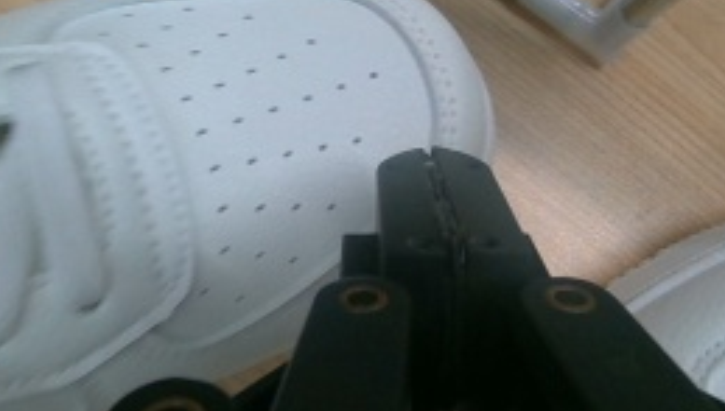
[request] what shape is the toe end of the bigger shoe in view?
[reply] It's rounded, with a smooth curved edge.
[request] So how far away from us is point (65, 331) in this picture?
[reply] Roughly 0.110 m.
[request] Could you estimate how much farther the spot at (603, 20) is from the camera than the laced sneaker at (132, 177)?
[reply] Roughly 0.062 m.
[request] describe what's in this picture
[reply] A black gripper is in front of a white sneaker with small perforations on a light wood-grain surface, with part of another white shoe at the right edge and a greyish, clear-looking object at the top right.
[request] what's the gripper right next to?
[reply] Its closed tips are next to the toe of a white shoe, overlapping it in the view.
